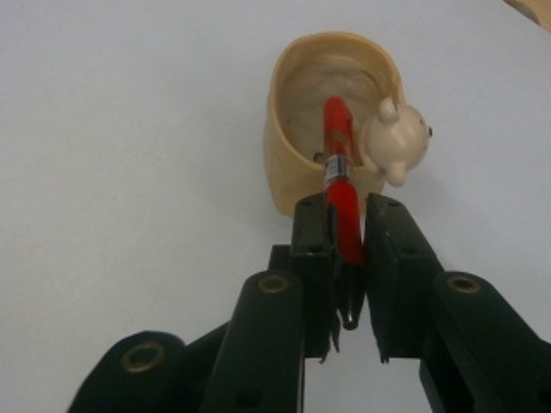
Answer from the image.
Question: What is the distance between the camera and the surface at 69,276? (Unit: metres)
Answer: Around 0.224 m.

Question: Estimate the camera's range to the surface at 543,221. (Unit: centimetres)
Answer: Somewhere near 24.5 cm.

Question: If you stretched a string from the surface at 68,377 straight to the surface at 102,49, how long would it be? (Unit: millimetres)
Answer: Roughly 207 mm.

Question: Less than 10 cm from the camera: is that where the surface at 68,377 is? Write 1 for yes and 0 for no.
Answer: 0

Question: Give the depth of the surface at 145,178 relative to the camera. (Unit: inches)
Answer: Roughly 9.5 in.

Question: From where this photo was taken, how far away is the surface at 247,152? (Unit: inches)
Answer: It's about 9.8 in away.

